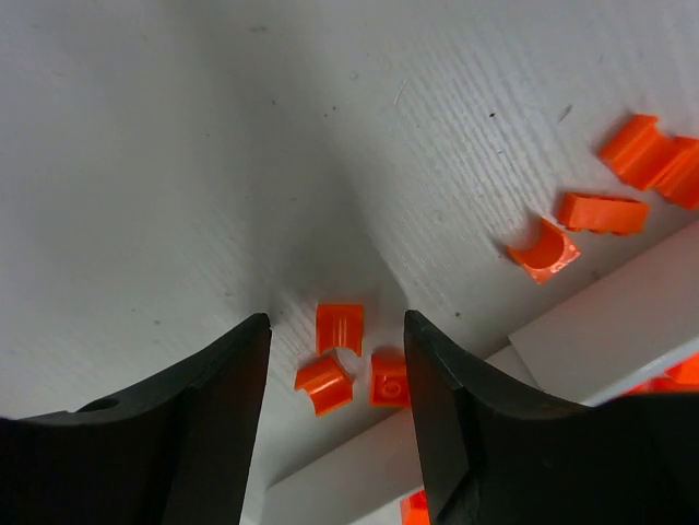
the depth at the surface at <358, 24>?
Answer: 117 millimetres.
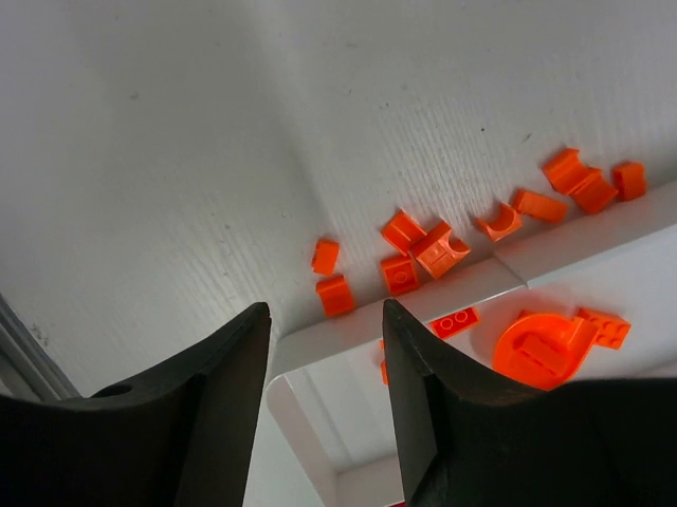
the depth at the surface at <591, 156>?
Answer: 200 millimetres.
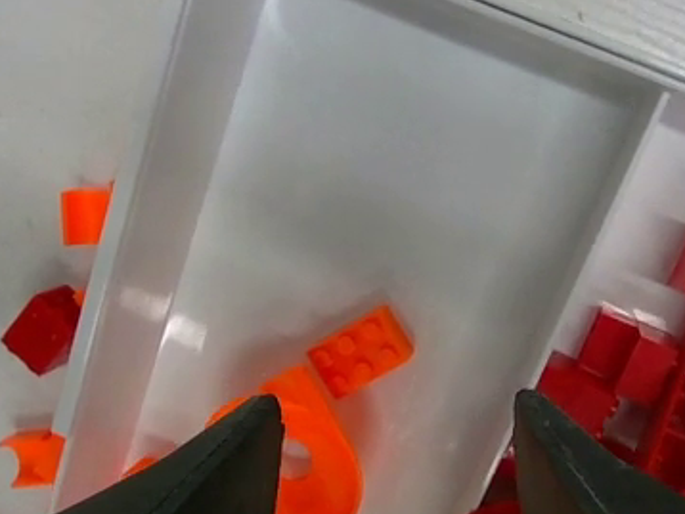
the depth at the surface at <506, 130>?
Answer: 190 millimetres.
